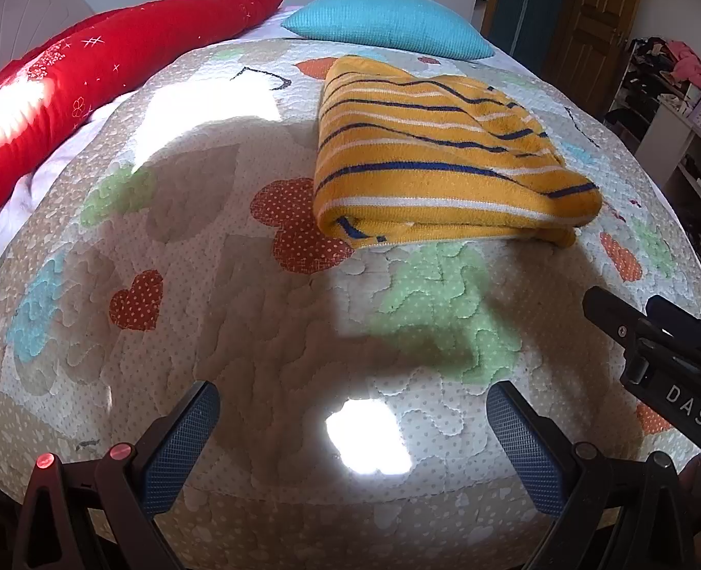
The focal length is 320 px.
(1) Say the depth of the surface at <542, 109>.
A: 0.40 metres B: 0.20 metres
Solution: A
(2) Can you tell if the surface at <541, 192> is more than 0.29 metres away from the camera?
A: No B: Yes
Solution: A
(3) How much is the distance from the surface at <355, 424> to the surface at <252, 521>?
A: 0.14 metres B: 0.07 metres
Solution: B
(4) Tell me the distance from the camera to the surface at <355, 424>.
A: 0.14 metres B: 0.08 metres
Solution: A
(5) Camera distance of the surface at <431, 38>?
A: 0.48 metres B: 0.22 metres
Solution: A
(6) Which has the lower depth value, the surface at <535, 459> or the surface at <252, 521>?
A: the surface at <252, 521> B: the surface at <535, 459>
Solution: B
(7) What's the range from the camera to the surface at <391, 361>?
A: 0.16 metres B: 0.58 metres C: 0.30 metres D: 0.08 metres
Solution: A
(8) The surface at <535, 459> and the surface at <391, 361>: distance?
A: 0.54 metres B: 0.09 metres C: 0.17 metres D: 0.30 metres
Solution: B
